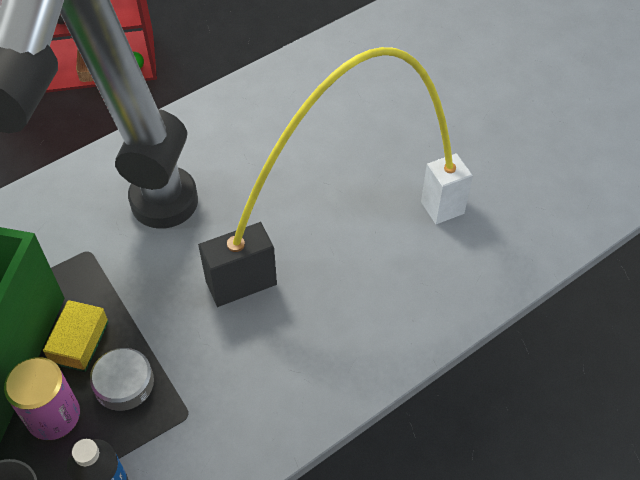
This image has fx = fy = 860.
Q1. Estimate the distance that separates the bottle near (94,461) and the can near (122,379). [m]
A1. 0.17 m.

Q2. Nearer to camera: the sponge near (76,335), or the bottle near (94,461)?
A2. The bottle.

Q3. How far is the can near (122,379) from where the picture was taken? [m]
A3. 1.19 m.

